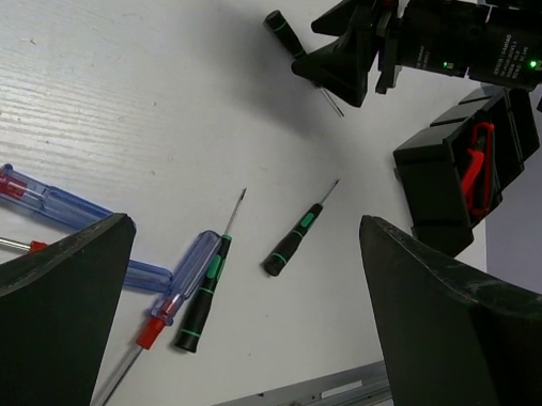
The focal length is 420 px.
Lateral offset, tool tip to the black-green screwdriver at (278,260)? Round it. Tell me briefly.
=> It's 0.02 m right.
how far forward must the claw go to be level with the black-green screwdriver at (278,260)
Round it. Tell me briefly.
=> That'd be 0.11 m.
